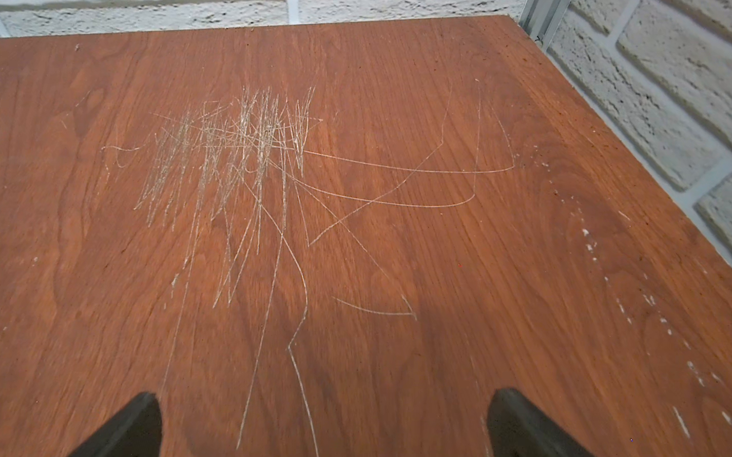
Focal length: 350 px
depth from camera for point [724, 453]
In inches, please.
6.8 in
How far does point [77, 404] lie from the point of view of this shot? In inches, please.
5.8 in
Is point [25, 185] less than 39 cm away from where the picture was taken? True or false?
true
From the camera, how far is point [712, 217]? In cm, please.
26.7 cm
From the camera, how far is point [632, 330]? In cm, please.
20.3 cm
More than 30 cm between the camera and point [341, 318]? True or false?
false
